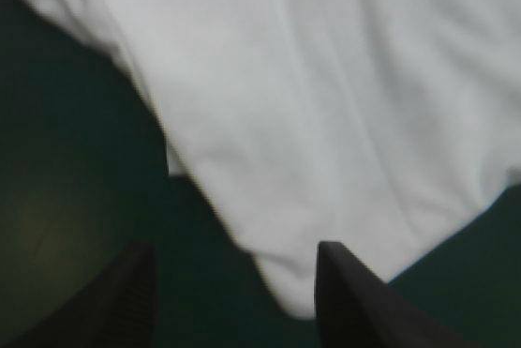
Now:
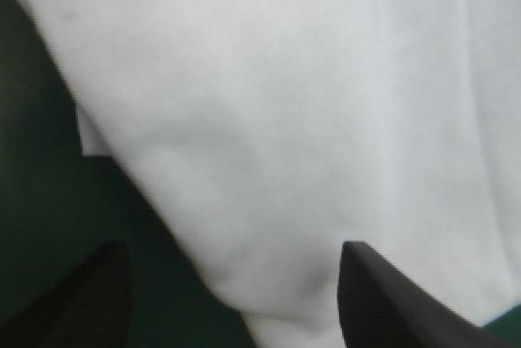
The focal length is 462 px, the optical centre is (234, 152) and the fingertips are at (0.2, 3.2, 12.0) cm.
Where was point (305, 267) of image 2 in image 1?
[286, 228]
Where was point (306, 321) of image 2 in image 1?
[292, 265]
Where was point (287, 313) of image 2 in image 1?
[279, 257]
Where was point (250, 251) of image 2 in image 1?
[254, 216]
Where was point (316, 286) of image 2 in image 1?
[295, 239]
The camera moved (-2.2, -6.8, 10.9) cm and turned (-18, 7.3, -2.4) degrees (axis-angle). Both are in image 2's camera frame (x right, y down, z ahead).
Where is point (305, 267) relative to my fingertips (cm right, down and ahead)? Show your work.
Same point in image 1: (286, 228)
Lens distortion: small
Without the rotation = (286, 228) rotated by (18, -7.3, 2.4) degrees = (226, 82)
Parallax in y = 82 - 267 = -185 px
Pixels from centre = 82 - 152 = -70 px
Depth = (focal length * move down - pixels from centre * move ahead) / parallax = (462 * (-6.8) - (-70) * 10.9) / (-185) = (-3141.6 - (-763)) / (-185) = -2378.6 / (-185) = 12.9 cm
Right of the camera = (x - centre x) * depth / focal length = (305 - 234) * 12.9 / 462 = 2.0 cm
Down from the camera = (y - centre y) * depth / focal length = (267 - 152) * 12.9 / 462 = 3.2 cm
From the fingertips = (right, down, depth) - fingertips = (2.0, 3.2, 12.9) - (0.2, 3.2, 12.0) = (1.8, 0.0, 0.9) cm
Is that point where the fingertips would close? maybe
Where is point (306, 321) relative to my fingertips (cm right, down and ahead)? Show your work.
Same point in image 1: (292, 265)
Lens distortion: small
Without the rotation = (292, 265) rotated by (18, -7.3, 2.4) degrees = (230, 118)
Parallax in y = 118 - 321 = -203 px
Pixels from centre = 118 - 152 = -34 px
Depth = (focal length * move down - pixels from centre * move ahead) / parallax = (462 * (-6.8) - (-34) * 10.9) / (-203) = (-3141.6 - (-370.6)) / (-203) = -2771 / (-203) = 13.7 cm
Right of the camera = (x - centre x) * depth / focal length = (306 - 234) * 13.7 / 462 = 2.1 cm
Down from the camera = (y - centre y) * depth / focal length = (321 - 152) * 13.7 / 462 = 5.0 cm
From the fingertips = (right, down, depth) - fingertips = (2.1, 5.0, 13.7) - (0.2, 3.2, 12.0) = (1.9, 1.8, 1.7) cm
Is that point where the fingertips would close? no
